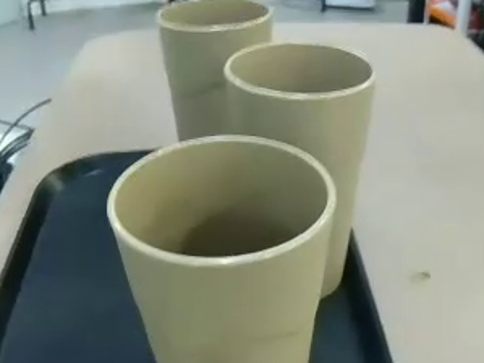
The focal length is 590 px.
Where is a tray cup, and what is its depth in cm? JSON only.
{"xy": [219, 219], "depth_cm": 27.2}
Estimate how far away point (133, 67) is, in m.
0.732
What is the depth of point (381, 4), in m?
3.949
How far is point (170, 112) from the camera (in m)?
0.625
